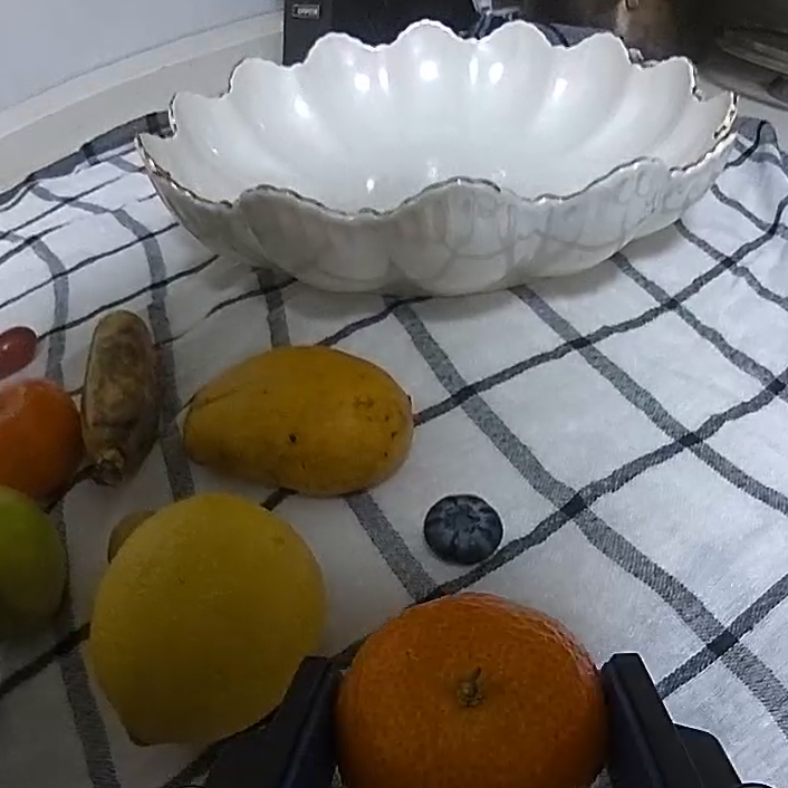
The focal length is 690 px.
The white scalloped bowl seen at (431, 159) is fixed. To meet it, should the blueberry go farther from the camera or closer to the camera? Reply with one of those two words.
farther
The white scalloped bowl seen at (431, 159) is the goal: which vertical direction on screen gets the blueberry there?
up
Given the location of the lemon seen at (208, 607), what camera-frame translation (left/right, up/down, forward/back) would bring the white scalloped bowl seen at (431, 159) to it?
3.3cm to the left, then 22.1cm down, then 23.6cm back
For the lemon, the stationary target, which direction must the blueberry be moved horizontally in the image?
left
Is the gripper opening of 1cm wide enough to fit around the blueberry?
no
